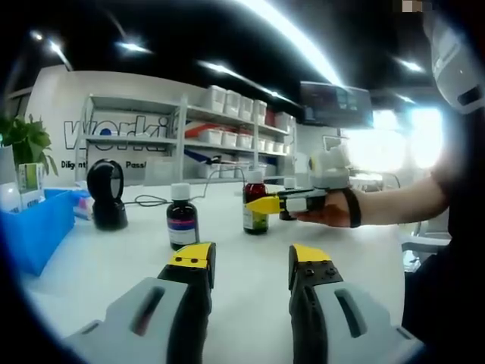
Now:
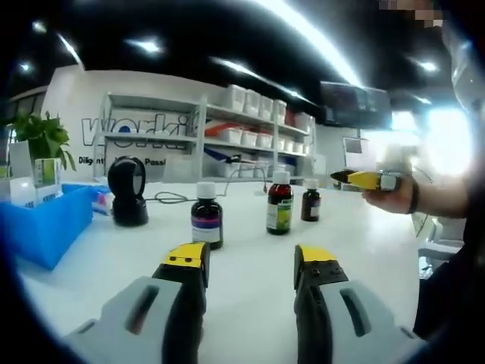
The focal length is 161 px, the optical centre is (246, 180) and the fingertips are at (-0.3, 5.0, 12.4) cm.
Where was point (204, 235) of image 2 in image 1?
[181, 236]
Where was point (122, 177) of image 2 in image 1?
[101, 181]
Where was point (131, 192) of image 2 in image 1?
[110, 195]
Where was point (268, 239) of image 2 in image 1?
[246, 239]
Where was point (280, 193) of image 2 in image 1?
[255, 193]
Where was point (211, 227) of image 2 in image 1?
[186, 229]
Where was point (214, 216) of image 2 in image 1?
[189, 217]
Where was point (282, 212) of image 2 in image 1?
[257, 212]
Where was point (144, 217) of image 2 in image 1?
[123, 220]
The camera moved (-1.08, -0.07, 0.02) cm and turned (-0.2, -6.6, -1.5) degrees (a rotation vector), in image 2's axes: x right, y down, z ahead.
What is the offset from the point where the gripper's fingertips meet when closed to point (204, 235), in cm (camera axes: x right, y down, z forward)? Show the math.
Same point in image 1: (181, 236)
Lens distortion: small
With the camera's turn undone = (181, 236) rotated by (0.2, 6.6, 1.5) degrees = (200, 232)
Shift in x = 200 - 204 = -4 px, too small to triangulate
Estimated depth: about 21.8 cm
Right of the camera: about -6.2 cm
Down from the camera: about 8.0 cm
From the fingertips = (right, down, depth) - fingertips = (-6.2, 8.0, 21.8) - (-0.3, 5.0, 12.4) = (-5.9, 3.0, 9.4) cm
Would the fingertips close on that exact spot? no
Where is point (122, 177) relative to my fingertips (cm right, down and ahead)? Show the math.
Same point in image 1: (101, 181)
Lens distortion: too large to triangulate
Estimated depth: about 23.7 cm
Right of the camera: about -23.5 cm
Down from the camera: about -0.4 cm
From the fingertips = (right, down, depth) - fingertips = (-23.5, -0.4, 23.7) - (-0.3, 5.0, 12.4) = (-23.2, -5.4, 11.3) cm
Would the fingertips close on that exact spot? no
